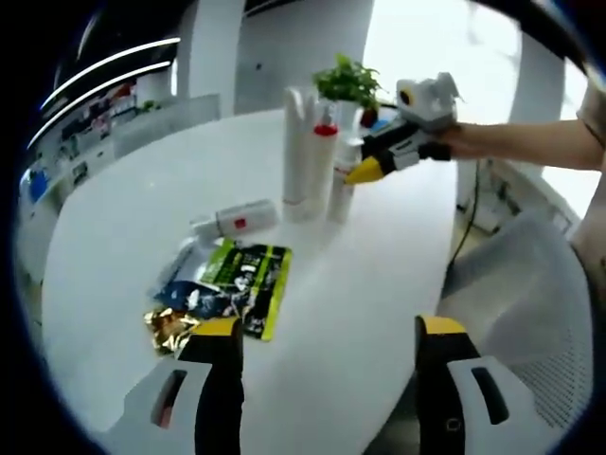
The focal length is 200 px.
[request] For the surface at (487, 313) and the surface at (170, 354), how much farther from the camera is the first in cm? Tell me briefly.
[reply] By about 6.3 cm.
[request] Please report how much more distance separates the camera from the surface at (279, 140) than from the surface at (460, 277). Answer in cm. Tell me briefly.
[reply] 35.5 cm more distance.
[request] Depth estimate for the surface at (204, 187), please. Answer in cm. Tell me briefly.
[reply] About 34.4 cm.
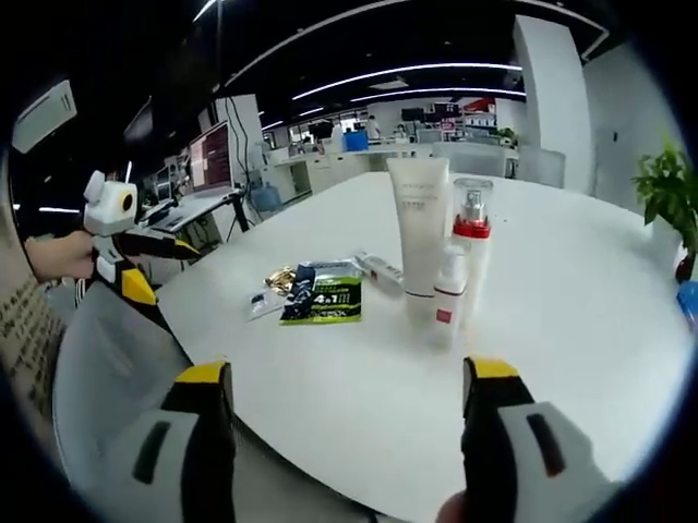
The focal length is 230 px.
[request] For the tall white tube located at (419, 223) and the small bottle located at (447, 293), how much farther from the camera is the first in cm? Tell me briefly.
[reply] By about 3.3 cm.
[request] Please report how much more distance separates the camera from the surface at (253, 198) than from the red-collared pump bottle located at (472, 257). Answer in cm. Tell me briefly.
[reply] 330.2 cm more distance.
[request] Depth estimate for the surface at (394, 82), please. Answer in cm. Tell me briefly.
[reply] About 431.1 cm.
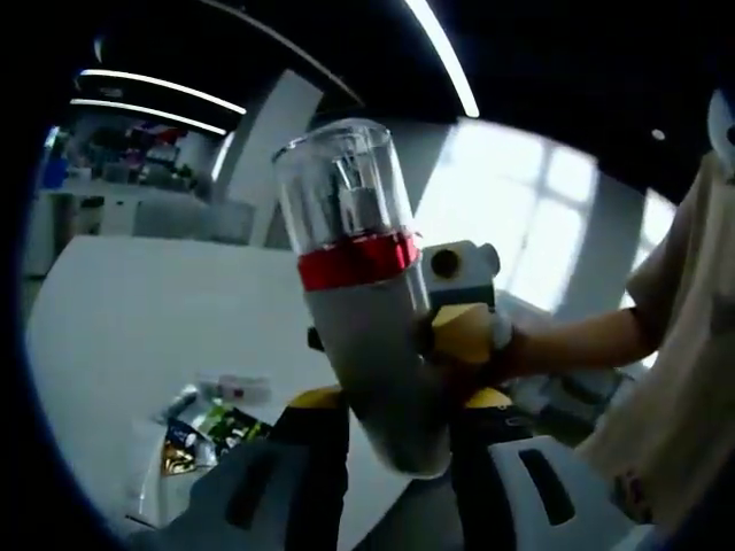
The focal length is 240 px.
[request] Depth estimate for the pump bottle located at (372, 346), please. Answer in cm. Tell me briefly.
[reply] About 8.5 cm.
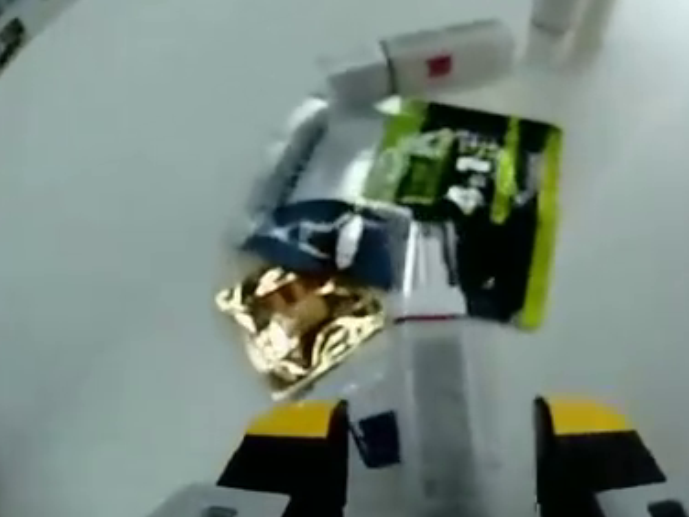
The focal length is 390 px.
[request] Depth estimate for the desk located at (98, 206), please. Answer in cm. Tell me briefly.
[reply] About 24.3 cm.
